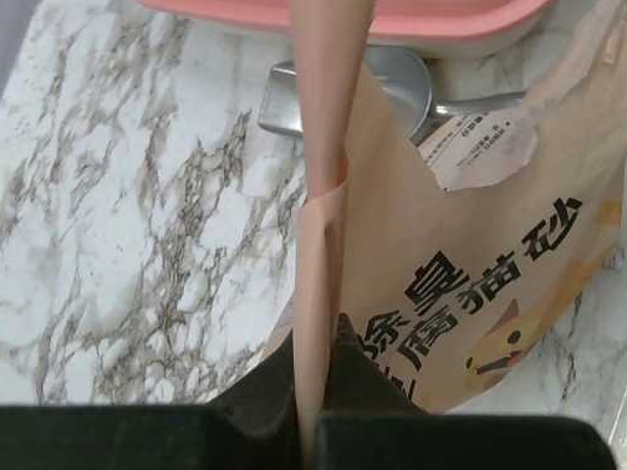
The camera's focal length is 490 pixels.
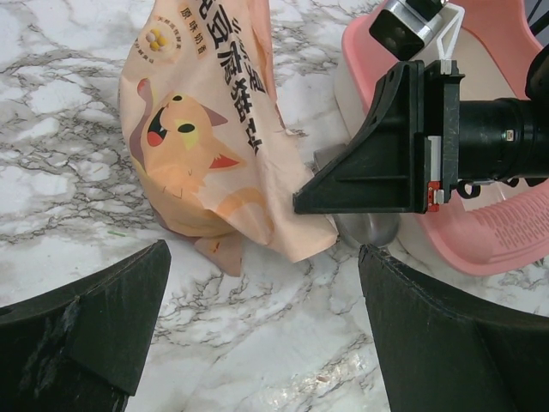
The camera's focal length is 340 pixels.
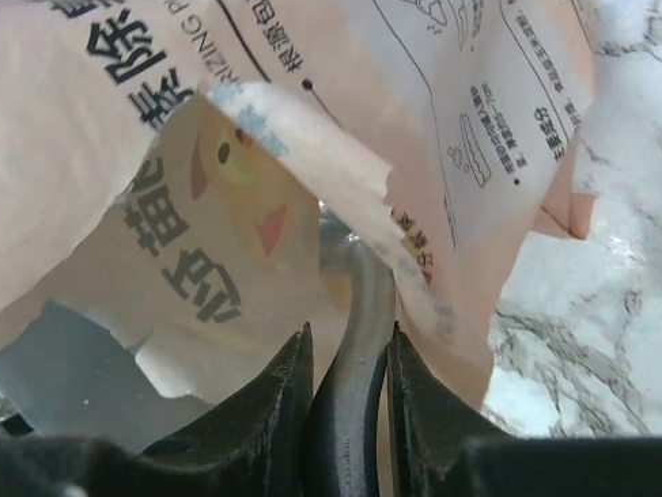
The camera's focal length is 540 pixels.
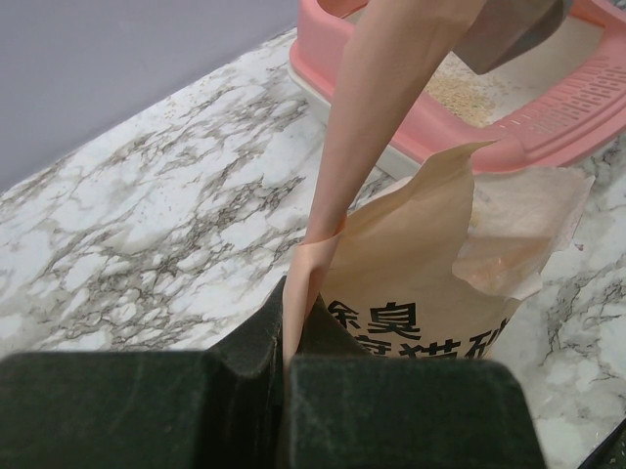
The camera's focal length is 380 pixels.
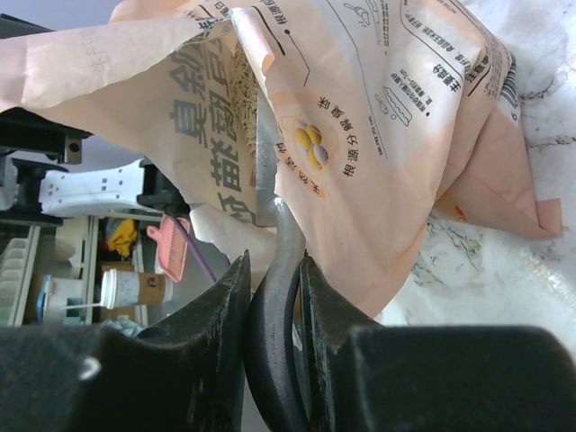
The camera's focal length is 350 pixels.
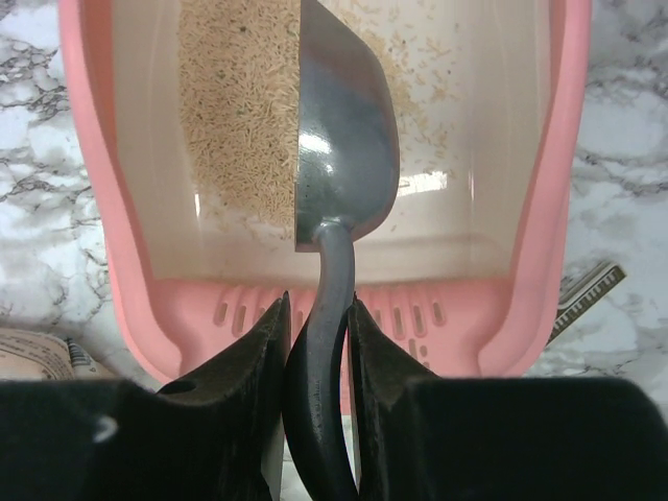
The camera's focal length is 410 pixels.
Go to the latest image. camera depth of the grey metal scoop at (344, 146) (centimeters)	14
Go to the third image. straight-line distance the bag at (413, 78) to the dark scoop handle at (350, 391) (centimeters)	8
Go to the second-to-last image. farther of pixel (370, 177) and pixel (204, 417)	pixel (370, 177)
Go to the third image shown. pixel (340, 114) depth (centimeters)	12
